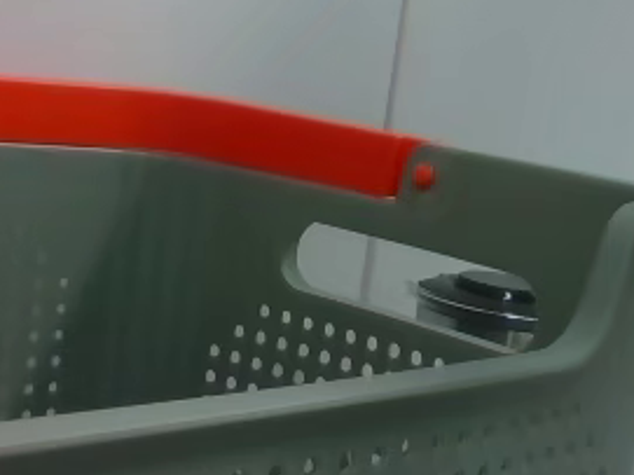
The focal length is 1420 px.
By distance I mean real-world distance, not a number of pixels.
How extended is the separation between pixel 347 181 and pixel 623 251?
176 mm

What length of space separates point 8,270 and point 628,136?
48.8 centimetres

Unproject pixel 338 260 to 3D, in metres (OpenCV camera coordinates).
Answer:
(0.010, 0.011, 0.693)

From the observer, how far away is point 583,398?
361 mm

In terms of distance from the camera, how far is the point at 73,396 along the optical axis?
0.55 metres

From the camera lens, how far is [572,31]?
81.1 centimetres

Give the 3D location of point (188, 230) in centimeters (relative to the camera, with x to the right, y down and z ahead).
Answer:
(-4.9, -0.3, 54.6)

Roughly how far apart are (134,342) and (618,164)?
17.18 inches

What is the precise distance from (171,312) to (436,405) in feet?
0.82

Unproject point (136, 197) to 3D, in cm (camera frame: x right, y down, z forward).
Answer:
(-6.9, -1.5, 54.8)

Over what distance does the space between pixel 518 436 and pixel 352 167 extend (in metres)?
0.19

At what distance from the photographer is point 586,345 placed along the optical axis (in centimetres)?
34.2

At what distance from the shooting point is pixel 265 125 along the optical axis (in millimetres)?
536

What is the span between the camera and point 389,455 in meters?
0.30

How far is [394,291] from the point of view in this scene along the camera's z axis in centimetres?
71.6

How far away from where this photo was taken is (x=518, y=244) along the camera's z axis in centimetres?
45.6

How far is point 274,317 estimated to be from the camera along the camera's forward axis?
1.734ft
